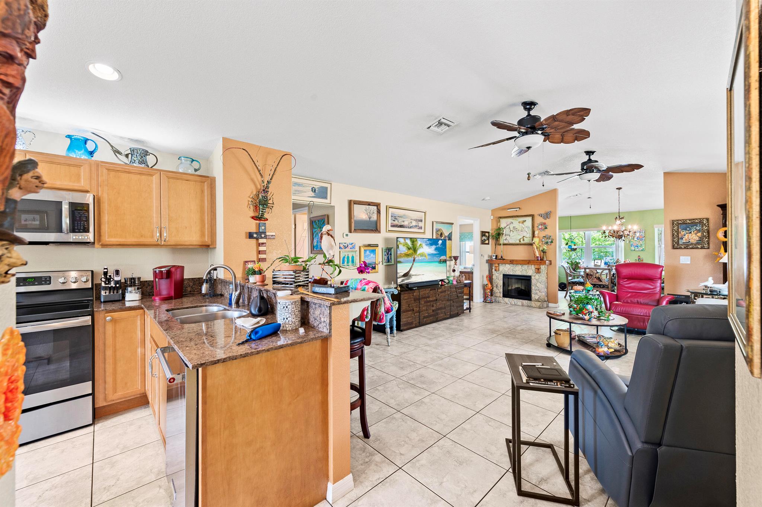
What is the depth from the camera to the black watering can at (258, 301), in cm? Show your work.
Opposite edges: (259, 290), (259, 316)
Actual span parallel to the image plane ≈ 18.4 cm
Span in the image = 316 - 290 = 26 px
Focal length ≈ 300 px
Distance = focal length * actual span / span in the image = 300 * 18.4 / 26 = 212.3 cm
